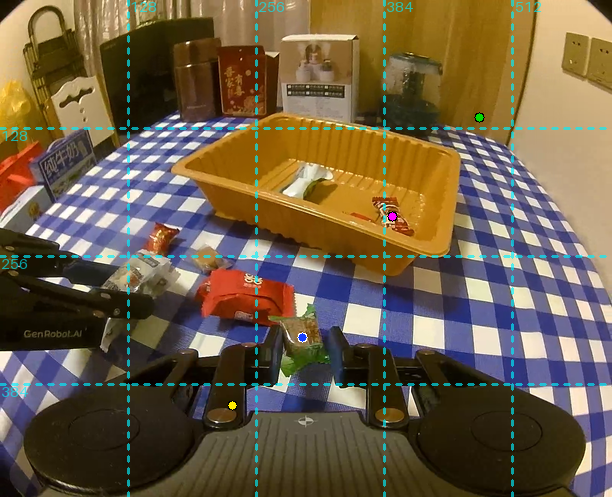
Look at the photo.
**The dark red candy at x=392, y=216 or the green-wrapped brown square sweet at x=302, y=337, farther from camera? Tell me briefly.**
Farther: the dark red candy

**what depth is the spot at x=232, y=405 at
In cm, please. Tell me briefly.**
Roughly 6.0 cm.

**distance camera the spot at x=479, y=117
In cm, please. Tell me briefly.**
The depth is 51.9 cm.

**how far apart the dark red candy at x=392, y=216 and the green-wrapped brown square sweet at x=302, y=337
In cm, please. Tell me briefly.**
That's roughly 19.4 cm.

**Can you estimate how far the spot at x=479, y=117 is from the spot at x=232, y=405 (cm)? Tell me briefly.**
Around 73.4 cm, point to point.

